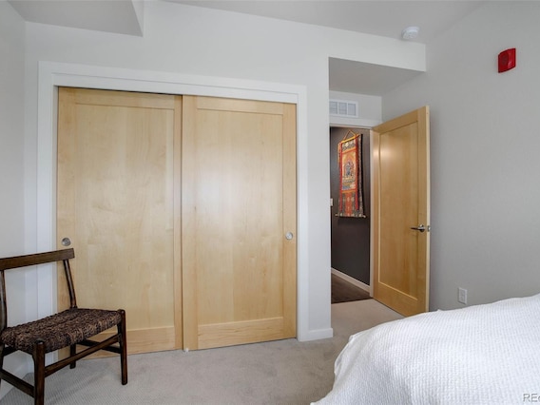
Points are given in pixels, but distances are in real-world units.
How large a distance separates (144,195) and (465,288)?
2.58m

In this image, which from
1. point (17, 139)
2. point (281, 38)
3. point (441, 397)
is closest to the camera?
point (441, 397)

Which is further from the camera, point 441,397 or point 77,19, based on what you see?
point 77,19

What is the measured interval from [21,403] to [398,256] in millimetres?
2942

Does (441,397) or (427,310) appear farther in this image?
(427,310)

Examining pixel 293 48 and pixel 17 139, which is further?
pixel 293 48

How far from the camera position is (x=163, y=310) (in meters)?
2.11

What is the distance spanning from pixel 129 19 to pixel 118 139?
2.54ft

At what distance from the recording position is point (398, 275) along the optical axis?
2725 mm

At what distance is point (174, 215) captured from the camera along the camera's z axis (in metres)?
2.11

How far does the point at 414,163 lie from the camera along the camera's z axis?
2.47m

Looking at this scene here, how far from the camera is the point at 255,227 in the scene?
86.8 inches

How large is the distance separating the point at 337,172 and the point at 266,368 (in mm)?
3099

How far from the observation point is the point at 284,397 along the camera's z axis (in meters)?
1.57

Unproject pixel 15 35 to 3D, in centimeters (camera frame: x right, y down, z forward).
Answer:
(-156, -103, 176)

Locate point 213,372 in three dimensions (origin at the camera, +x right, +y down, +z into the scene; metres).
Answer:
(-0.37, 1.11, 1.83)

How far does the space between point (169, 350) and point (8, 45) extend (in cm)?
222

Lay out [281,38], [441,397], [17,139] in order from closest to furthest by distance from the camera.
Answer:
[441,397]
[17,139]
[281,38]

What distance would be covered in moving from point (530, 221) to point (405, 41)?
5.97ft

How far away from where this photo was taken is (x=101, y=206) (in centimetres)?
201

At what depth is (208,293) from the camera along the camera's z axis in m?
2.14

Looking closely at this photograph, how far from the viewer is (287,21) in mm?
2207

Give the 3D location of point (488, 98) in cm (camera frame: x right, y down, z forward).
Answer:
(157, -75, 194)
